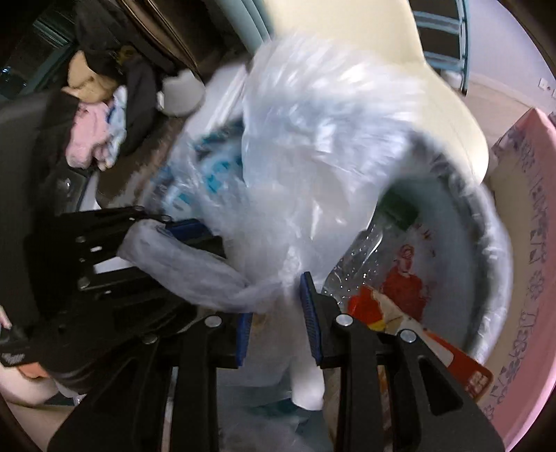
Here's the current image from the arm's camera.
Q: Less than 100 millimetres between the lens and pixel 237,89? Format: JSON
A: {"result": false}
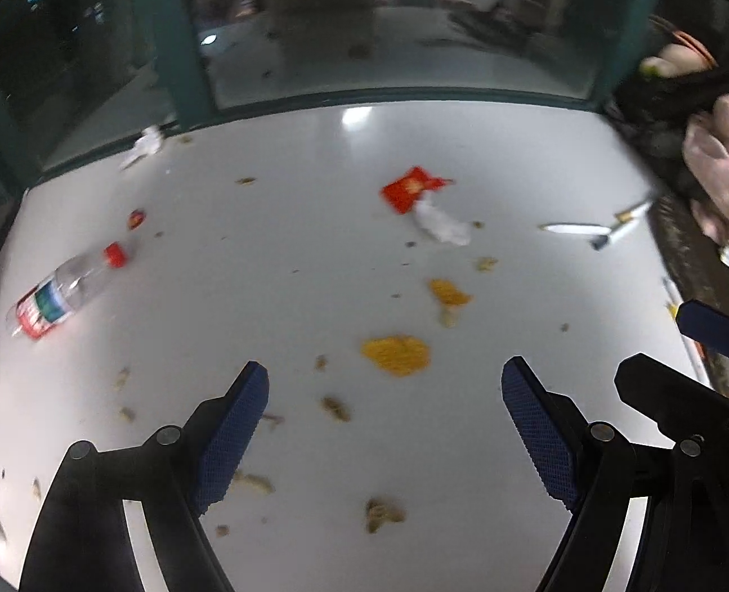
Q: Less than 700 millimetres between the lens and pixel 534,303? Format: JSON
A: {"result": true}
